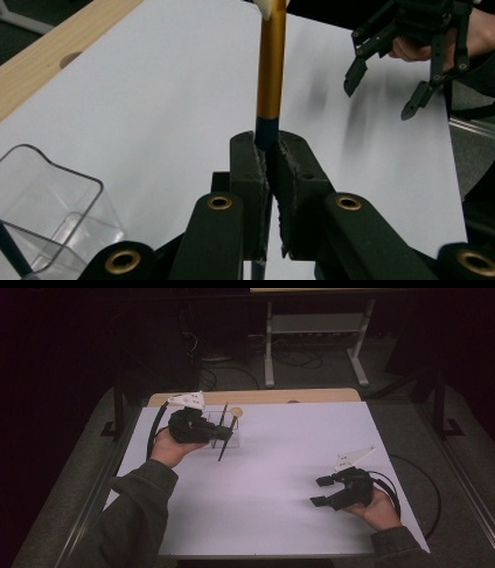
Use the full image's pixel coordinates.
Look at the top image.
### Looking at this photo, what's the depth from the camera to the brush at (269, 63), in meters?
About 0.089 m

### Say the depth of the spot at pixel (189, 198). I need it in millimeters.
About 288 mm

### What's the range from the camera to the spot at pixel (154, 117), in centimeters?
About 34.4 cm

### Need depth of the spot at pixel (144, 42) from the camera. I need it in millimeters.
About 424 mm

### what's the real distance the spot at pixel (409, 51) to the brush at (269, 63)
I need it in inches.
About 12.0 in

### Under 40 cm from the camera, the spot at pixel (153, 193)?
Yes

